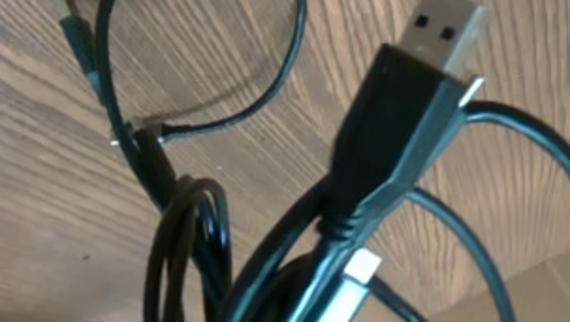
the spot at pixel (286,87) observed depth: 36.8 centimetres.
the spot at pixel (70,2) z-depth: 27.7 centimetres.
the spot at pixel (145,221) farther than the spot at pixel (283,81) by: 7.2 centimetres.
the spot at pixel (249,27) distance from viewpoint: 32.1 centimetres.
